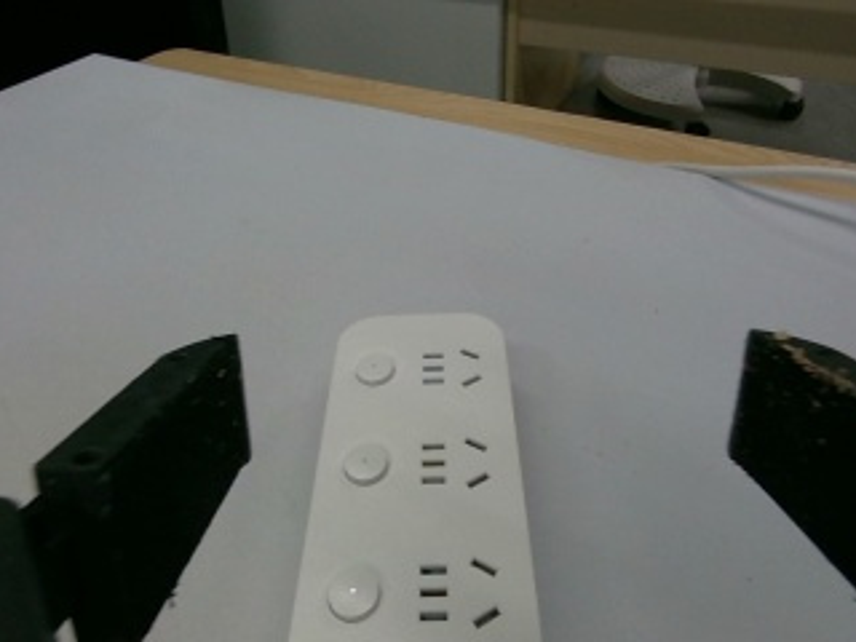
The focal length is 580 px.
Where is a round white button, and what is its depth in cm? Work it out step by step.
Location: (357, 584)
Edge pixels: (327, 593), (378, 593)
Size in pixels = 378 − 327 = 51 px
Actual size ≈ 1.4 cm
Depth = focal length × actual size / size in pixels = 580 × 1.4 / 51 = 15.9 cm
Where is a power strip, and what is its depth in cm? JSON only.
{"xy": [415, 568], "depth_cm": 16.4}
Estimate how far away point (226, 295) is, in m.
0.30
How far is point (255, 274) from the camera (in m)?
0.32
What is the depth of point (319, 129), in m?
0.44
